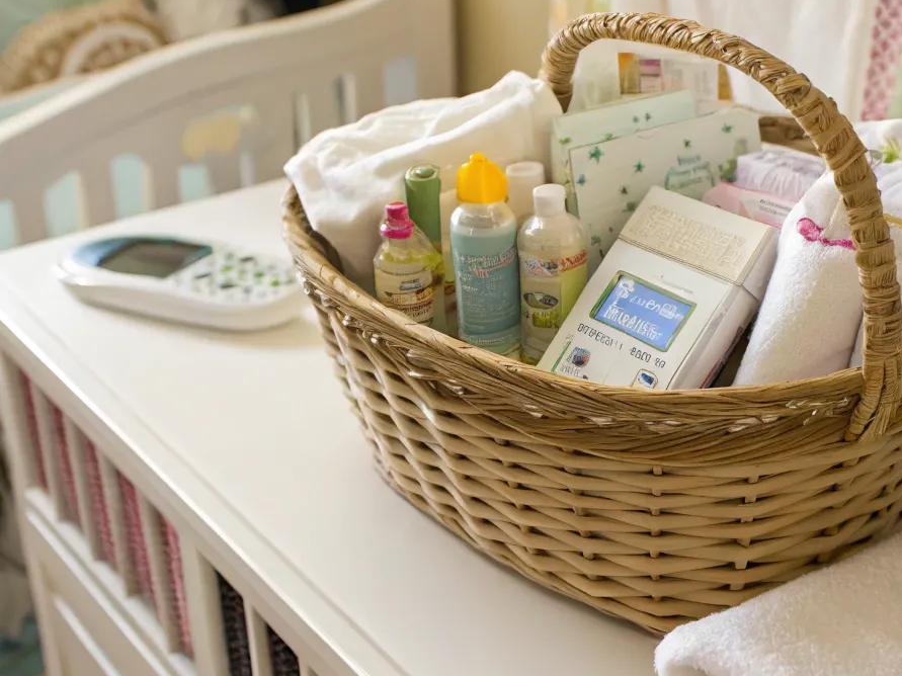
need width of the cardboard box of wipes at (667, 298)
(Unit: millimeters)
108mm
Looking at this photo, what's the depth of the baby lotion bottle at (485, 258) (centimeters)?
152.9cm
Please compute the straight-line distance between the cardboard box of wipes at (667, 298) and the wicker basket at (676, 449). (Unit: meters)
0.145m
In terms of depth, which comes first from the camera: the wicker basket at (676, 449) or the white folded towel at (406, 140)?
the wicker basket
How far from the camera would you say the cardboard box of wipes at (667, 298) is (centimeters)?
148.4cm
